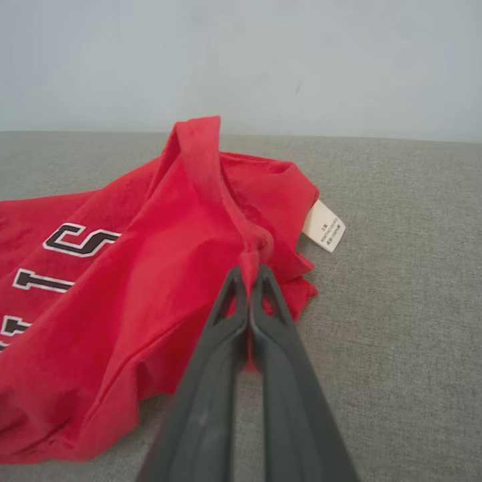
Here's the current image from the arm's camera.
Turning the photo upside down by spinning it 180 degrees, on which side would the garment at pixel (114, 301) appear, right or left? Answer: right
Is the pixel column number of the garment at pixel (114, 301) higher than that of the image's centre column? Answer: no
